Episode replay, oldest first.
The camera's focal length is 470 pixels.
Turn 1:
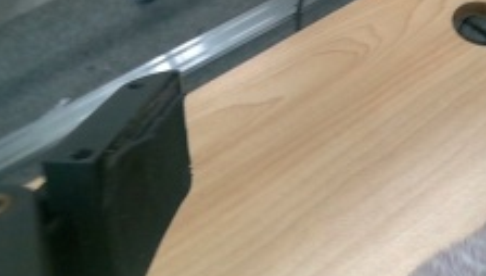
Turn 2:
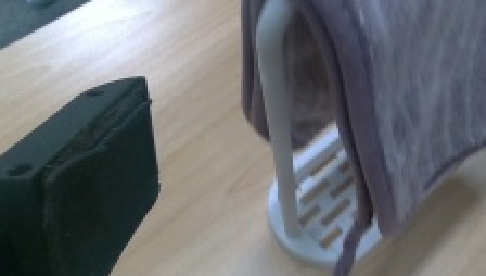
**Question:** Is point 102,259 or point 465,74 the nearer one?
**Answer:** point 102,259

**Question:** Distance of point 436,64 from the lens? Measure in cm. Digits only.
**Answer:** 16.3

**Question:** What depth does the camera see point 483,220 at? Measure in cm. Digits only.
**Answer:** 25.9

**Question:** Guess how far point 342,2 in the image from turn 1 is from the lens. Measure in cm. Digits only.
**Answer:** 123.6

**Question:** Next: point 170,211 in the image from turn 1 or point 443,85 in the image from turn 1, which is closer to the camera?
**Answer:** point 170,211 in the image from turn 1

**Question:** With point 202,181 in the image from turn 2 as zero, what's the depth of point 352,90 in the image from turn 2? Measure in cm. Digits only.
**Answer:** -15.8

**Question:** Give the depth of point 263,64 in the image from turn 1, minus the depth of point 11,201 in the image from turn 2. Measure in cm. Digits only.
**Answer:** 30.0

